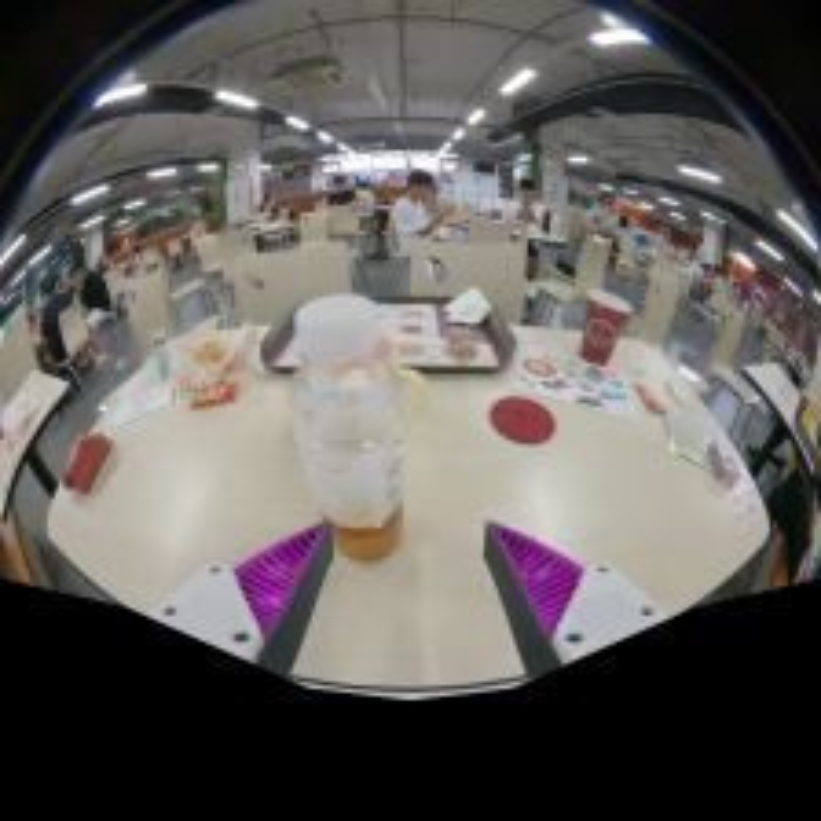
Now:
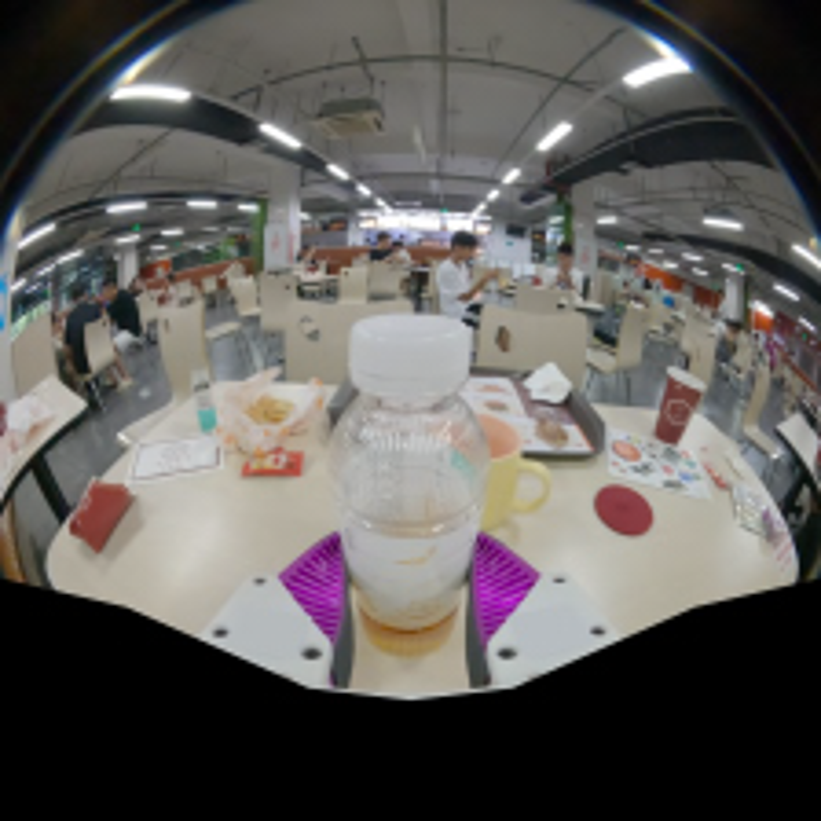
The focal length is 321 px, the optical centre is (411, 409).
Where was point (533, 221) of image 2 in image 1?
[501, 159]
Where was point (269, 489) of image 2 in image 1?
[211, 415]
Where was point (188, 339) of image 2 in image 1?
[153, 305]
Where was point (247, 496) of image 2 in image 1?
[194, 423]
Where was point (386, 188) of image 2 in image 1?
[349, 133]
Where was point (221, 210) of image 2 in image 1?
[182, 175]
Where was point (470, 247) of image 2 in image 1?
[427, 185]
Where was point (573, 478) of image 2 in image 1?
[474, 389]
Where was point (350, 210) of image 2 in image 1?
[312, 157]
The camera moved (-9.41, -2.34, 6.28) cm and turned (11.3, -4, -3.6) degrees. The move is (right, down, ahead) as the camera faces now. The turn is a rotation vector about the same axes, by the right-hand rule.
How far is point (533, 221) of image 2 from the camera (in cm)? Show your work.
Same point in image 1: (501, 159)
Lens distortion: too large to triangulate
Depth by eye ≈ 646.2 cm
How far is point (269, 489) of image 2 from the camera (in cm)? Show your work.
Same point in image 1: (211, 415)
Lens distortion: too large to triangulate
Depth by eye ≈ 34.5 cm
